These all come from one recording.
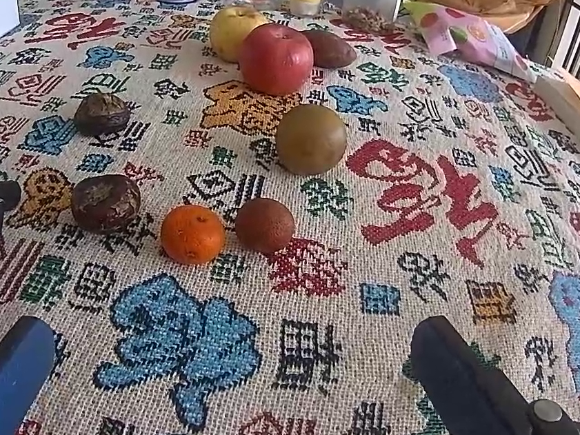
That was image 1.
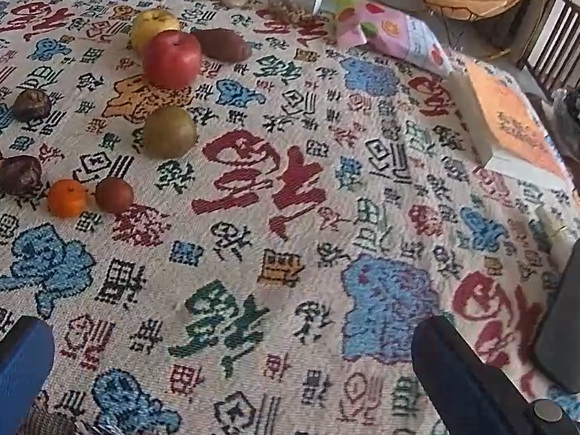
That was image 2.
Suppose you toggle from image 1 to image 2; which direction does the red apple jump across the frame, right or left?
Left
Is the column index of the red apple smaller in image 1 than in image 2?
No
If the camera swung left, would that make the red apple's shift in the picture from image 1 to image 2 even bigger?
No
